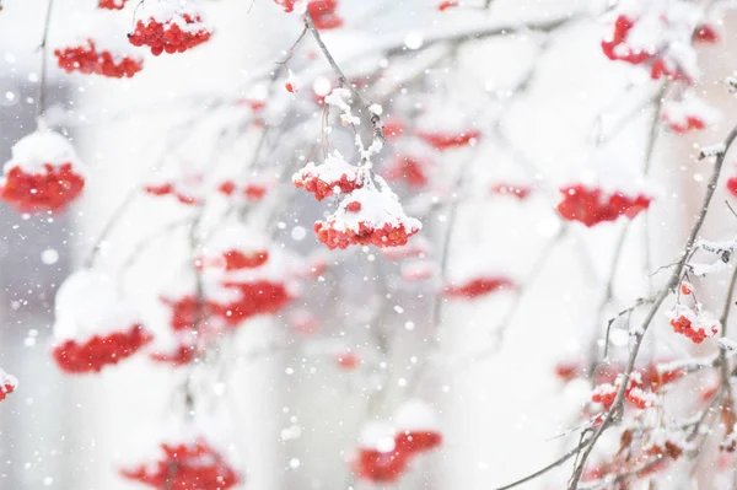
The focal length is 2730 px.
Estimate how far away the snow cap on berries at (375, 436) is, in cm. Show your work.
Edge pixels: (359, 437), (394, 437)
Real size ~ 3.8 cm
Size in pixels = 394 - 359 = 35 px
Distance from the camera = focal length * real size / size in pixels = 2730 * 3.8 / 35 = 296.4 cm
